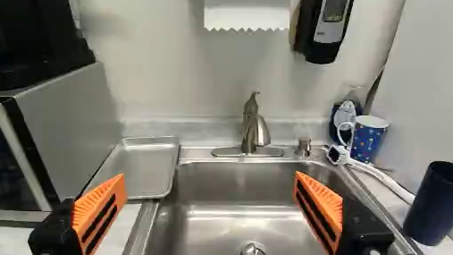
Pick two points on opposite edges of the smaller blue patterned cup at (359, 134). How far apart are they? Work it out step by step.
Real size ≈ 14.0 cm
Edges: (350, 156), (367, 116)
Size in pixels = sqrt((367 - 350)^2 + (156 - 116)^2) = 43 px
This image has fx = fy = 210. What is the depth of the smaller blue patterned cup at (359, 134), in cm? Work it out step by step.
Distance = focal length * real size / size in pixels = 210 * 14.0 / 43 = 68.4 cm
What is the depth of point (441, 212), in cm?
39.9
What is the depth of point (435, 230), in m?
0.420
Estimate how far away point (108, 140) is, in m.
0.715
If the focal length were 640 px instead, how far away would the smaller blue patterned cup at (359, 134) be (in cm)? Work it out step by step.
Distance = focal length * real size / size in pixels = 640 * 14.0 / 43 = 208.4 cm
